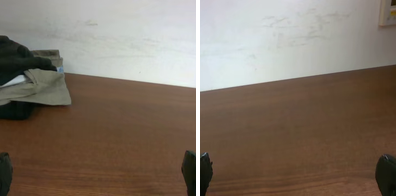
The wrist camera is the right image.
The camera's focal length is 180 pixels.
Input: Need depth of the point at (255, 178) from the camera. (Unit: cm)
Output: The point at (255, 178) sits about 28.6 cm away.
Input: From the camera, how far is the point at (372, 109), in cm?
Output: The camera is 42.0 cm from the point at (372, 109).
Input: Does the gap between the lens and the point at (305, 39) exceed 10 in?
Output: yes
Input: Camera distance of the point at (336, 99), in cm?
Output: Somewhere near 47.6 cm.
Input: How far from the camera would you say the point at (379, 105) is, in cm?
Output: Close to 43.1 cm.
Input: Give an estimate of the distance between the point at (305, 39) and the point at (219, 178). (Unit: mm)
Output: Roughly 458 mm.
